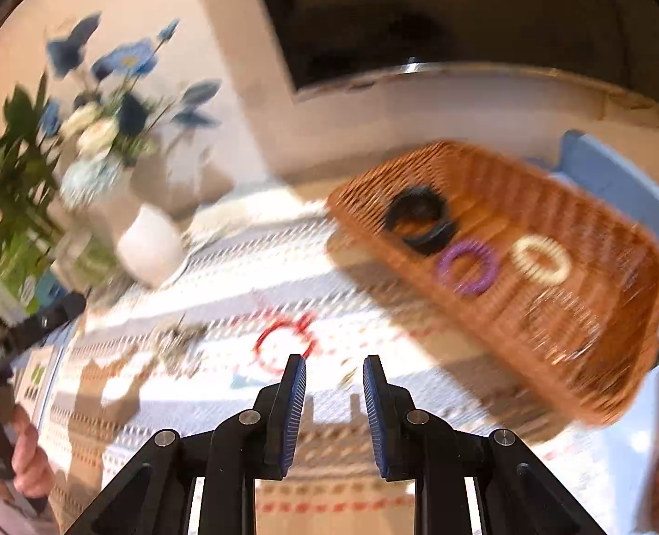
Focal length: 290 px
depth from camera for the surface at x=384, y=201
Options: 21.2 in | 3.3 in | 6.2 in | 11.4 in
Answer:
11.4 in
How far away does the striped cloth at x=389, y=314 sit from the point where this was shot?
Options: 9.2 in | 2.2 in | 4.5 in | 18.9 in
Answer:
9.2 in
is the surface at x=129, y=338 behind the surface at x=191, y=421 depth-wise
Options: No | Yes
Answer:
Yes
How far apart are the surface at x=129, y=338 and the surface at x=191, y=421 in real space, point to point?
Options: 14.0 in | 7.5 in | 4.0 in
Answer:
7.5 in
